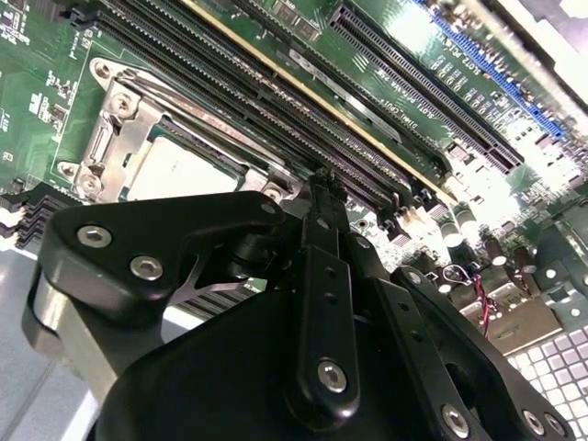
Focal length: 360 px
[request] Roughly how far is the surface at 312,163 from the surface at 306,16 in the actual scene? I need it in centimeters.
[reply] It's about 5.6 centimeters.
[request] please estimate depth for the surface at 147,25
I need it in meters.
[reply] Depth: 0.122 meters.
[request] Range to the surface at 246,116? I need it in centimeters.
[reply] About 14.0 centimeters from the camera.
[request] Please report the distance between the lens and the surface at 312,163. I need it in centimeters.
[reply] Roughly 15.5 centimeters from the viewpoint.
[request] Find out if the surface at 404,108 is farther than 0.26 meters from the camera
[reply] no
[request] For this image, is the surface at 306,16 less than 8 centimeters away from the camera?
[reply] no
